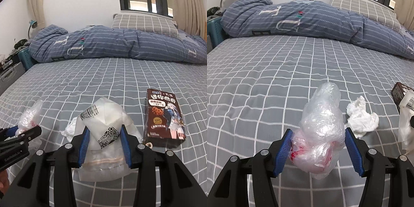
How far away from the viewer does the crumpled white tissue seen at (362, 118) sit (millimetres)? 186 millimeters
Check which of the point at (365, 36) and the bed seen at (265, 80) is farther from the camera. The point at (365, 36)
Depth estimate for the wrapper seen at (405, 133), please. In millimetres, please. 105 millimeters
